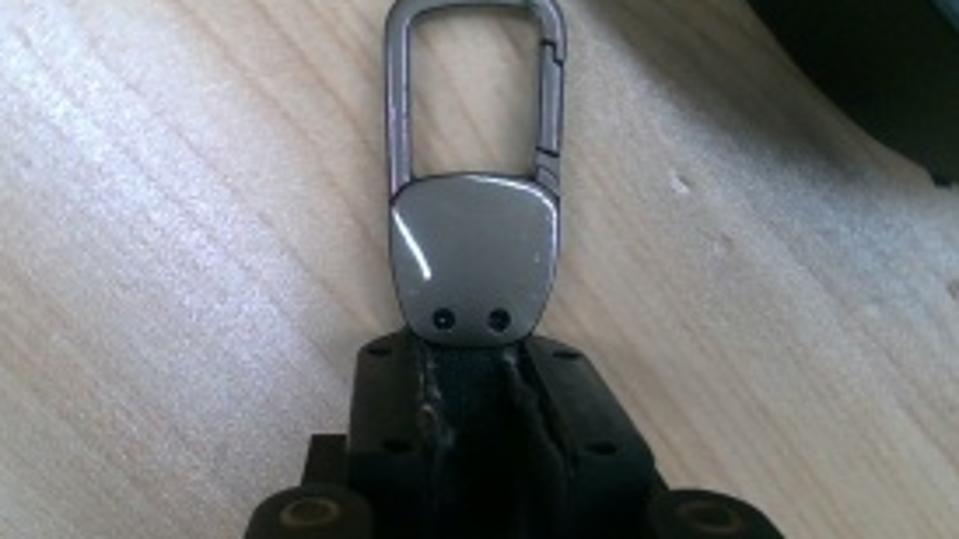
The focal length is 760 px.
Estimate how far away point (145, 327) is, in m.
0.10
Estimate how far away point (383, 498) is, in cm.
7.2
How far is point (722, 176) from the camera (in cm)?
9.7
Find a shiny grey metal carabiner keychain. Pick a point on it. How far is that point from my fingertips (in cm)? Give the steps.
Where the fingertips would meet: at (461, 415), depth ≈ 11.2 cm
Shiny grey metal carabiner keychain: at (477, 222), depth ≈ 7.9 cm
Ahead = object depth - fingertip depth = 7.9 - 11.2 = -3.3 cm
Right of the fingertips ≈ -0.1 cm
Down from the fingertips ≈ -2.2 cm
Straight-line distance = √(ahead² + right² + down²) = √((-3.3)² + (-0.1)² + (-2.2)²) = 4.0 cm
